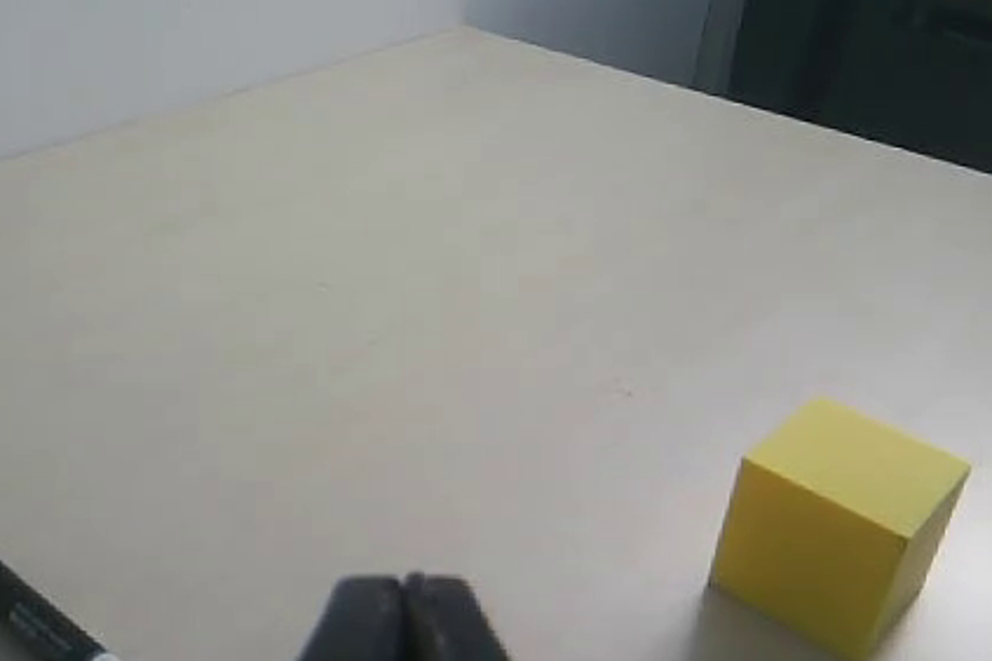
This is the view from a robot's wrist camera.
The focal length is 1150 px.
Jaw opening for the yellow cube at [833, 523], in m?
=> My estimate is 0.072 meters.
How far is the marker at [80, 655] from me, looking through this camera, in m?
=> Estimated at 0.370 meters.
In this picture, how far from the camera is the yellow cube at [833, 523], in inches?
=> Roughly 15.2 inches.
